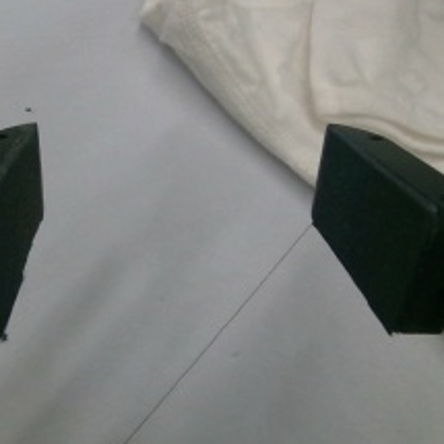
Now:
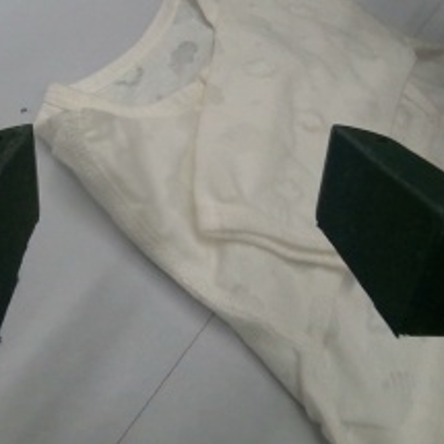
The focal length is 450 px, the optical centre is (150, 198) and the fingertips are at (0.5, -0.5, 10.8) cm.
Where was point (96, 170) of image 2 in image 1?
[209, 51]
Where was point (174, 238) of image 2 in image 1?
[291, 122]
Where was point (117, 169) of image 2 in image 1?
[230, 49]
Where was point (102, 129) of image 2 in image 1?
[215, 9]
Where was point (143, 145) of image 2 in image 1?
[253, 33]
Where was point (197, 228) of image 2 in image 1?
[313, 113]
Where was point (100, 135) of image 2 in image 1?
[213, 15]
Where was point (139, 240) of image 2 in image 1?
[253, 126]
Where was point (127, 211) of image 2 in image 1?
[239, 94]
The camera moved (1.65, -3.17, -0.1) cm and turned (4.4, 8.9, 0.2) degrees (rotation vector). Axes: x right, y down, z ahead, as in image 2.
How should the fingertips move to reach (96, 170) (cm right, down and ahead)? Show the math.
Same point in image 1: (209, 51)
Lens distortion: small
Corrected for the turn = (209, 51) rotated by (-4.4, -8.9, -0.2) degrees = (138, 89)
Parallax in y = 89 - 170 = -81 px
Pixels from centre = 89 - 198 = -109 px
Depth = (focal length * move down - pixels from centre * move ahead) / parallax = (450 * (-3.17) - (-109) * (-0.1)) / (-81) = (-1426.5 - 10.9) / (-81) = -1437.4 / (-81) = 17.7 cm
Right of the camera = (x - centre x) * depth / focal length = (96 - 150) * 17.7 / 450 = -2.1 cm
Down from the camera = (y - centre y) * depth / focal length = (170 - 198) * 17.7 / 450 = -1.1 cm
From the fingertips = (right, down, depth) - fingertips = (-2.1, -1.1, 17.7) - (0.5, -0.5, 10.8) = (-2.6, -0.6, 6.9) cm
Between the fingers? no
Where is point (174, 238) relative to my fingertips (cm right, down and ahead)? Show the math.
Same point in image 1: (291, 122)
Lens distortion: small
Corrected for the turn = (291, 122) rotated by (-4.4, -8.9, -0.2) degrees = (216, 159)
Parallax in y = 159 - 238 = -79 px
Pixels from centre = 159 - 198 = -39 px
Depth = (focal length * move down - pixels from centre * move ahead) / parallax = (450 * (-3.17) - (-39) * (-0.1)) / (-79) = (-1426.5 - 3.9) / (-79) = -1430.4 / (-79) = 18.1 cm
Right of the camera = (x - centre x) * depth / focal length = (174 - 150) * 18.1 / 450 = 1.0 cm
Down from the camera = (y - centre y) * depth / focal length = (238 - 198) * 18.1 / 450 = 1.6 cm
From the fingertips = (right, down, depth) - fingertips = (1.0, 1.6, 18.1) - (0.5, -0.5, 10.8) = (0.5, 2.1, 7.3) cm
Between the fingers? no
